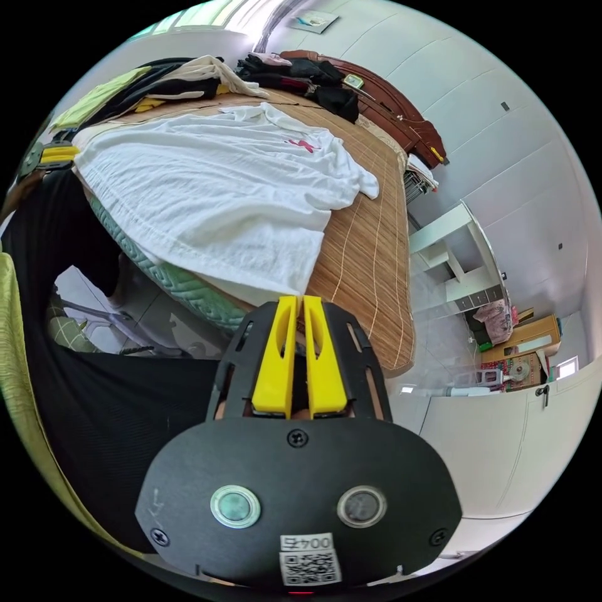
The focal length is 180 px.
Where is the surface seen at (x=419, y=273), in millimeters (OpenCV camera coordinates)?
(1273, -361, 1637)

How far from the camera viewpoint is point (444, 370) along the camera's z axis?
1.42m

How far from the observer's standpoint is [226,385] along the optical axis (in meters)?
0.07

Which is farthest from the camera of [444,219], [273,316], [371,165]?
[444,219]

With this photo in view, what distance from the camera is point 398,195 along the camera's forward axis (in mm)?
553

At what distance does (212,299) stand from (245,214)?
0.10m

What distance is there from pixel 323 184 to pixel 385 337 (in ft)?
1.01

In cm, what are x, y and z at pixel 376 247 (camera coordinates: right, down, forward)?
(15.0, -12.0, 32.4)

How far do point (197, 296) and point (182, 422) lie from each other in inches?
4.81

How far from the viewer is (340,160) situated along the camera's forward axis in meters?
0.40

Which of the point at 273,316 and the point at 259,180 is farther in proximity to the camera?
the point at 259,180

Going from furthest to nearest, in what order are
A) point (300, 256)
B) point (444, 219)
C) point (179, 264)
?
point (444, 219)
point (300, 256)
point (179, 264)

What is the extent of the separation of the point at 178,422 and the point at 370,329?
220mm

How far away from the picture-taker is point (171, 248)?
0.14 metres

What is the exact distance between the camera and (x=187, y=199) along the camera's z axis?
152mm

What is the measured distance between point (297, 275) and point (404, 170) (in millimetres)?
1730

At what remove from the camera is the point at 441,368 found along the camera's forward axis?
4.605ft

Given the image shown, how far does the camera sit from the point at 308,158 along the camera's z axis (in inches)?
12.97

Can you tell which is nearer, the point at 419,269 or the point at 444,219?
the point at 444,219

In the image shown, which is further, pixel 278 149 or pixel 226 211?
pixel 278 149

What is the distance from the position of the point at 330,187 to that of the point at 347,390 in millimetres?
373

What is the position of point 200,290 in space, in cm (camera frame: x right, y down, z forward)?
(-10.3, -1.8, 16.2)

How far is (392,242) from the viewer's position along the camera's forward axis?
1.220ft
